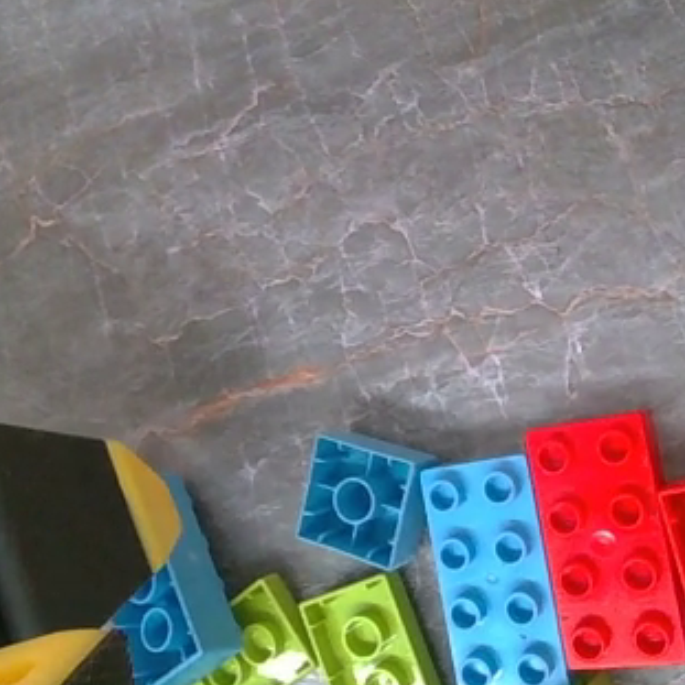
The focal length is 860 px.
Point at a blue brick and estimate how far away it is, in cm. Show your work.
Position in the image: (490, 551)
Edges: (442, 590), (548, 570)
Span in pixels = √((548 - 442)² + (590 - 570)²) = 108 px
Physical span ≈ 3.0 cm
Depth = focal length · physical span / span in pixels = 860 · 3.0 / 108 = 23.9 cm
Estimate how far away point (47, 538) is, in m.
0.193
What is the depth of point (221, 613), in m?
0.267
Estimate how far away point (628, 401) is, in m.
0.239
